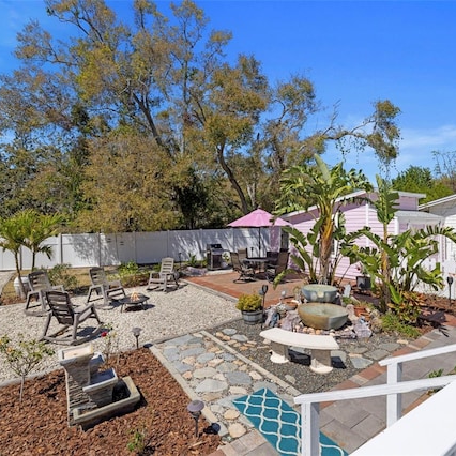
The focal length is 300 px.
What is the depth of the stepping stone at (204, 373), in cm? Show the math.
Endpoints: (192, 375), (216, 370)
Physical span ≈ 37.3 cm
Span in pixels = √((216 − 192)² + (375 − 370)²) = 25 px
Depth = focal length × physical span / span in pixels = 300 × 37.3 / 25 = 447.6 cm
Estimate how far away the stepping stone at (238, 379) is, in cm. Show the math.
Endpoints: (226, 379), (251, 379)
Physical span ≈ 36.9 cm
Span in pixels = 251 − 226 = 25 px
Depth = focal length × physical span / span in pixels = 300 × 36.9 / 25 = 442.8 cm
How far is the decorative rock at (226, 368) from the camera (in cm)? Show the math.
Endpoints: (216, 369), (235, 364)
Physical span ≈ 31.6 cm
Span in pixels = √((235 − 216)² + (369 − 364)²) = 20 px
Depth = focal length × physical span / span in pixels = 300 × 31.6 / 20 = 474.0 cm
